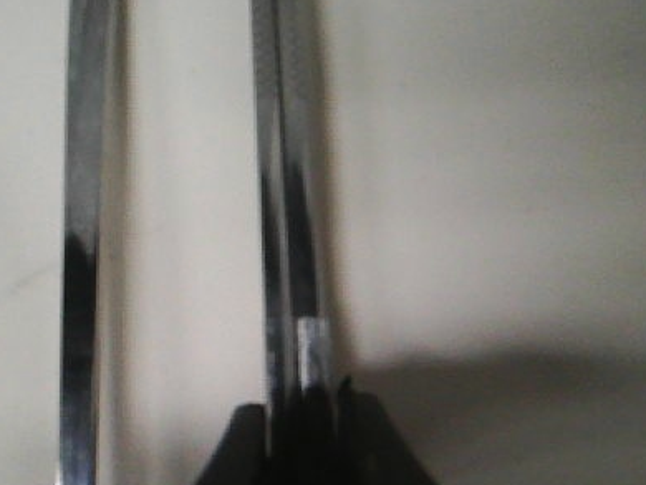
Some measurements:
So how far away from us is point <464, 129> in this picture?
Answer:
around 0.135 m
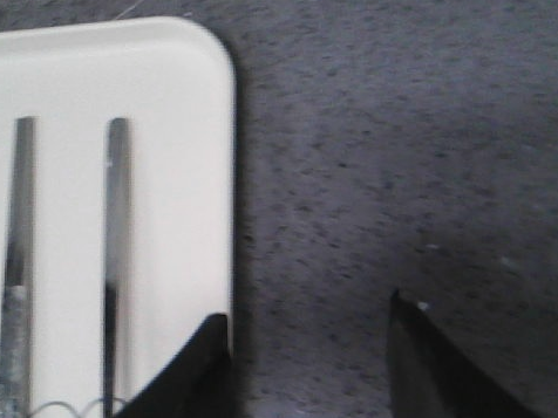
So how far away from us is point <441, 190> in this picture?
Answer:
around 0.237 m
